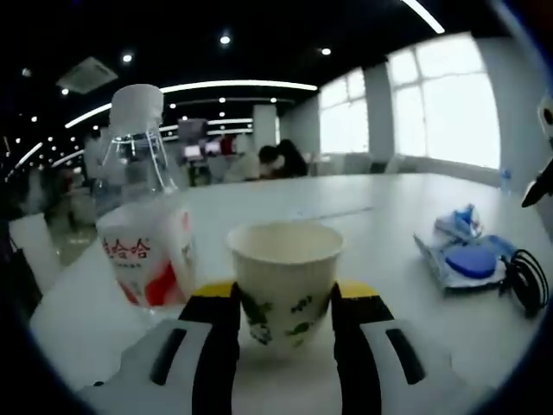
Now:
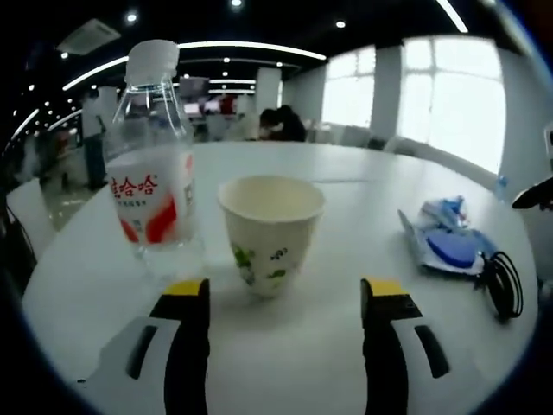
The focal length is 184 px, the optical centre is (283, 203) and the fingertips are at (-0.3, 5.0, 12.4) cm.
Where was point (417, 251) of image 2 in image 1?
[439, 275]
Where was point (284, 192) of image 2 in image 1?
[298, 236]
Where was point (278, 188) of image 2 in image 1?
[291, 232]
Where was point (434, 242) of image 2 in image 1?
[453, 260]
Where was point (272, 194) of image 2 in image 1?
[286, 239]
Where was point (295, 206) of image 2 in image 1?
[312, 247]
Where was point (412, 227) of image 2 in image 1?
[429, 250]
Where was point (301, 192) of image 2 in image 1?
[315, 234]
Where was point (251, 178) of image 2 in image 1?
[261, 225]
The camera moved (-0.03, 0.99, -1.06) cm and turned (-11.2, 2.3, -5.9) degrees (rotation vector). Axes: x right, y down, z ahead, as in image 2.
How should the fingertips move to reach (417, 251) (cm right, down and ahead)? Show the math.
Same point in image 1: (439, 275)
Lens distortion: too large to triangulate
Estimated depth ≈ 16.5 cm
Right of the camera ≈ 15.4 cm
Down from the camera ≈ 5.6 cm
Offset = (right, down, depth) − fingertips = (15.4, 5.6, 16.5) − (-0.3, 5.0, 12.4) = (15.7, 0.6, 4.1) cm
Would the fingertips close on that exact spot? no
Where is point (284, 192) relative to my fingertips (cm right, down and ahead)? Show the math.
Same point in image 1: (298, 236)
Lens distortion: small
With the camera's turn undone = (298, 236) rotated by (11.2, -2.3, 5.9) degrees = (289, 201)
Shift in y = 201 − 192 = 9 px, too small to triangulate
Estimated depth ≈ 13.7 cm
Right of the camera = (x − centre x) × depth / focal length = (284 − 283) × 13.7 / 184 = 0.1 cm
Down from the camera = (y − centre y) × depth / focal length = (192 − 203) × 13.7 / 184 = -0.8 cm
Offset = (right, down, depth) − fingertips = (0.1, -0.8, 13.7) − (-0.3, 5.0, 12.4) = (0.4, -5.8, 1.3) cm
Would the fingertips close on that exact spot? no
